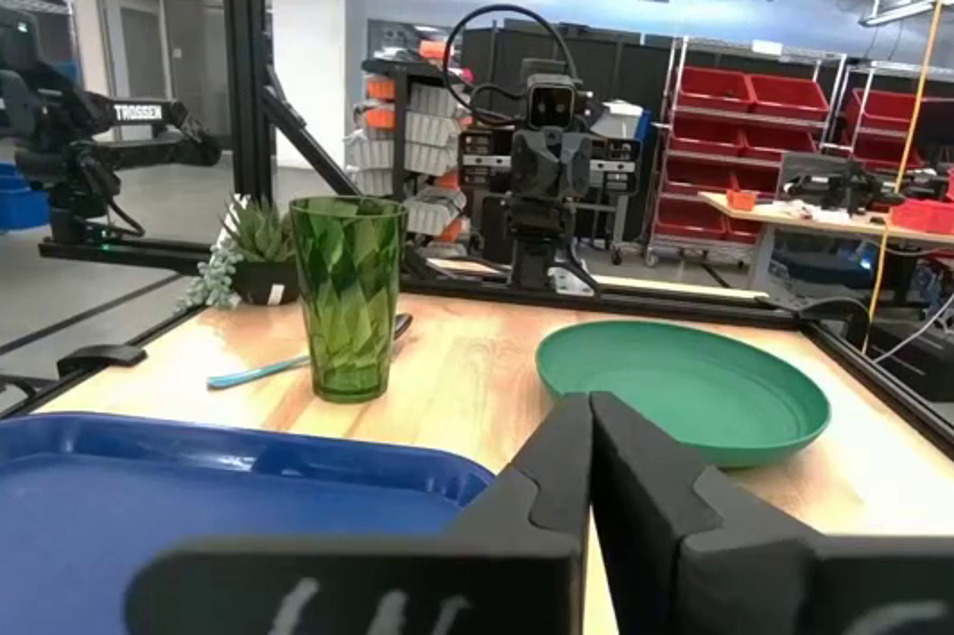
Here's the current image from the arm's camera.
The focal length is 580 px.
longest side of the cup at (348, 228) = 17.0 cm
